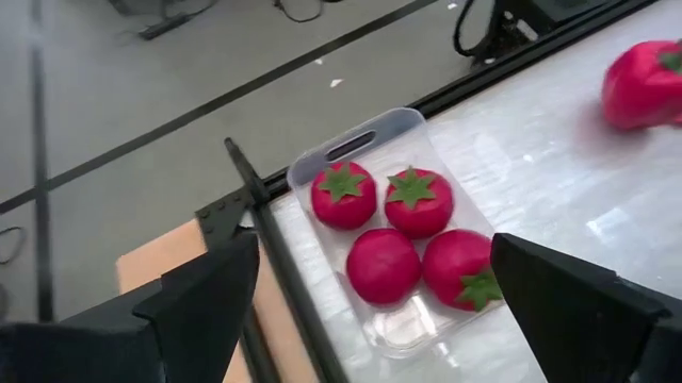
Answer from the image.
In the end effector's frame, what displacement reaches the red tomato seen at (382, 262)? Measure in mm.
Move the gripper 21 mm right, 95 mm down and 153 mm forward.
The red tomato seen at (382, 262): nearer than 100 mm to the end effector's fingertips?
No
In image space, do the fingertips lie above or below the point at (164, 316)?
The fingertips appear above the point at (164, 316) in the image.
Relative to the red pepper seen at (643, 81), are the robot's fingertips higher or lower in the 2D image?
The robot's fingertips are lower in the 2D image.
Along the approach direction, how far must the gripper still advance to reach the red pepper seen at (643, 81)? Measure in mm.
233 mm.
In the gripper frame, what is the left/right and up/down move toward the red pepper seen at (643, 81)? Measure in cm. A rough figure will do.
It's 26 cm right and 5 cm up.
